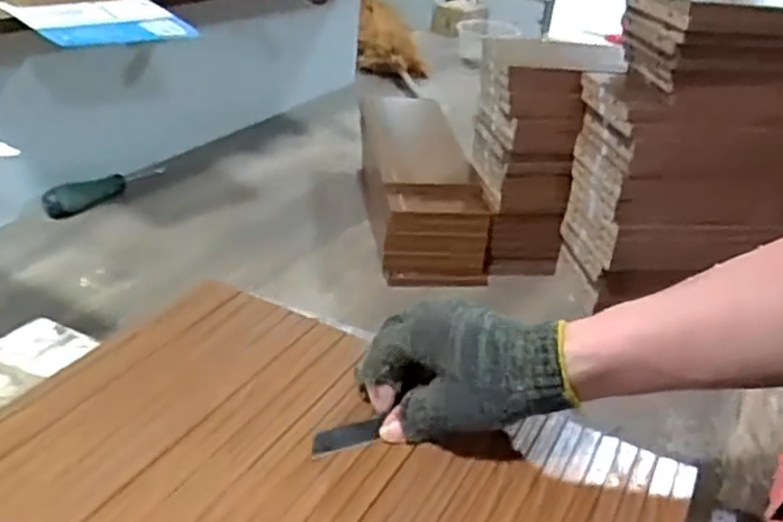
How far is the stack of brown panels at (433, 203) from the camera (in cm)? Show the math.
Edge pixels: (424, 97), (424, 285)
Real span across the line of sight ~ 24.0 cm
Apparent span = 285 - 97 = 188 px
Focal length ~ 770 px
Distance = focal length * real span / apparent span = 770 * 24.0 / 188 = 98.3 cm
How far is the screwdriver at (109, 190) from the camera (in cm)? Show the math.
Edge pixels: (42, 209), (165, 168)
Real span across the line of sight ~ 16.1 cm
Apparent span = sqrt((165 - 42)**2 + (209 - 168)**2) = 130 px
Distance = focal length * real span / apparent span = 770 * 16.1 / 130 = 95.4 cm
